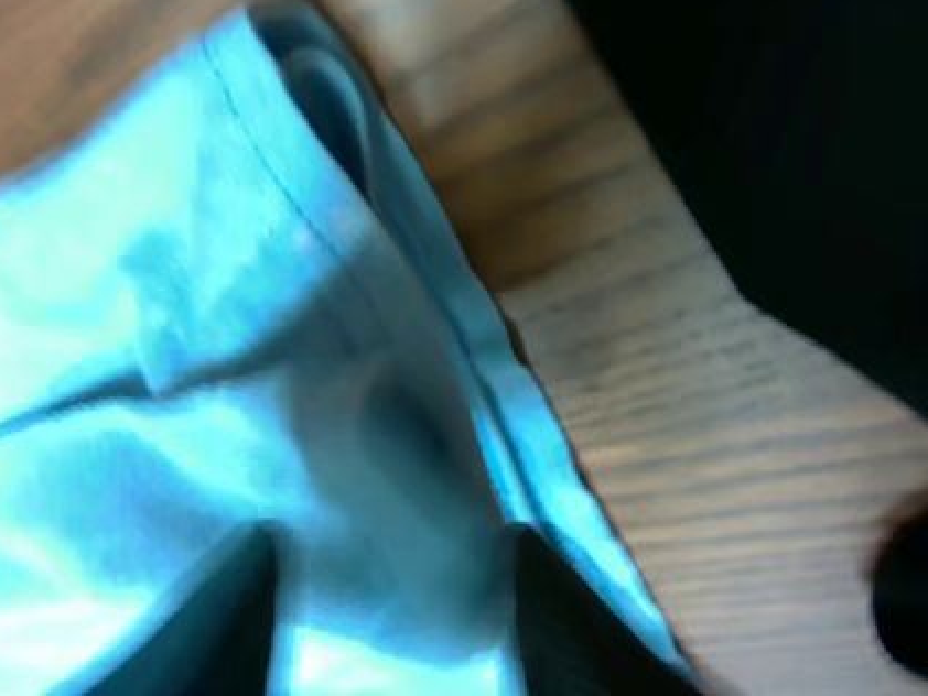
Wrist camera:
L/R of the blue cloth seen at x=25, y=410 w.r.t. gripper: left
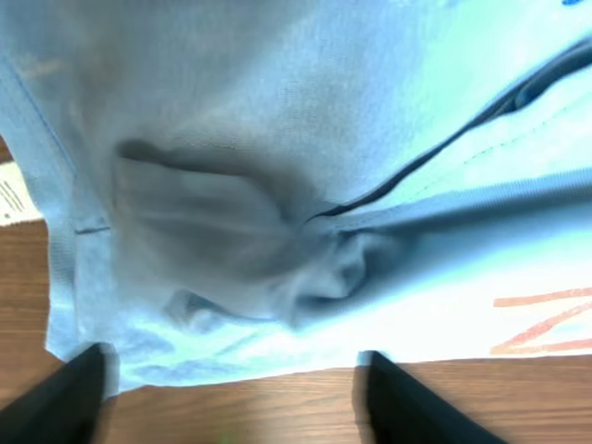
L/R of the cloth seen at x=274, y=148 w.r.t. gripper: right
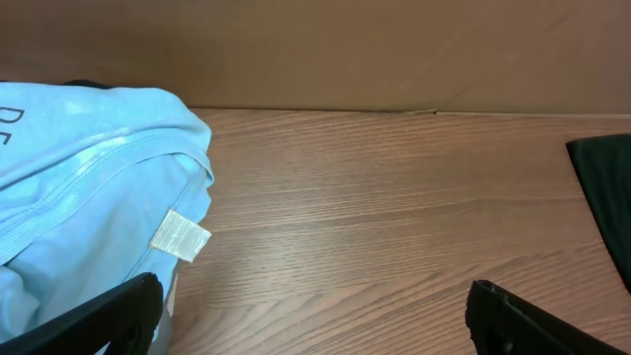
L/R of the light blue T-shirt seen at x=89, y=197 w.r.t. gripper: left
